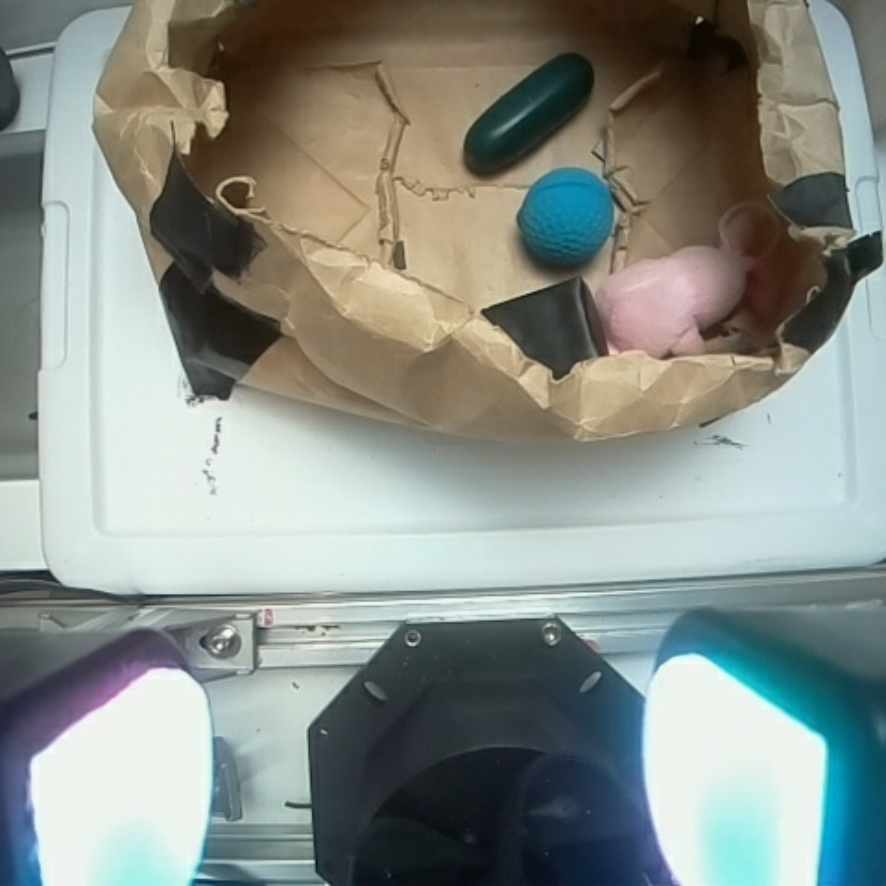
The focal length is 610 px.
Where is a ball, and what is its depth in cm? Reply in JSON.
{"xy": [567, 215], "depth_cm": 25.5}
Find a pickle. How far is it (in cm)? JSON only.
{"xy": [528, 115], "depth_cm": 27.0}
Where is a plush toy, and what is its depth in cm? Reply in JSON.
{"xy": [676, 301], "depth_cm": 25.0}
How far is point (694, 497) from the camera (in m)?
0.276
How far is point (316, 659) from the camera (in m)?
0.276
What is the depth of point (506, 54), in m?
0.286
